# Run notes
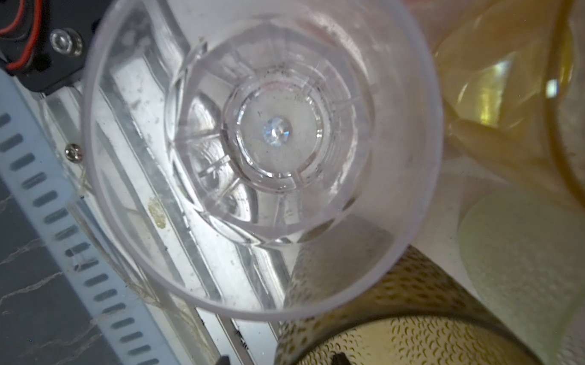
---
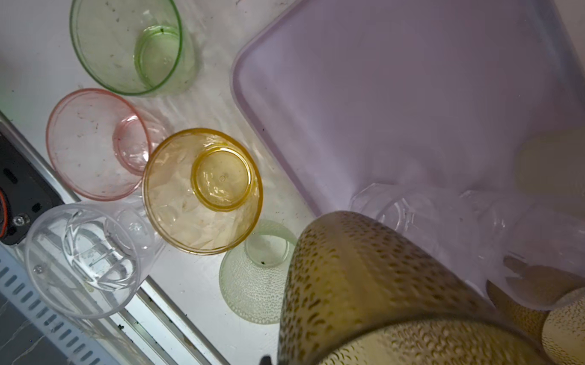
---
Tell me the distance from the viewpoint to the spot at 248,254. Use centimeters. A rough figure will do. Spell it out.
thirty centimetres
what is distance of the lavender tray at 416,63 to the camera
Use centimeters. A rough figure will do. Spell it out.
twenty-eight centimetres
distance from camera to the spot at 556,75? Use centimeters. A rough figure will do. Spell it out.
twenty-nine centimetres
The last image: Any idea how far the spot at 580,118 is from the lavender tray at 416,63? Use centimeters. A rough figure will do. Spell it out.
seventeen centimetres
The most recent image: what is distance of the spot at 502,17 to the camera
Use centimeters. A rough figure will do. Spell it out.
twenty-eight centimetres
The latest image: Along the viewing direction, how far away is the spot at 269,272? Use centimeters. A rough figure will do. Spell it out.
thirty centimetres
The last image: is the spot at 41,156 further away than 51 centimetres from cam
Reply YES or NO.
NO
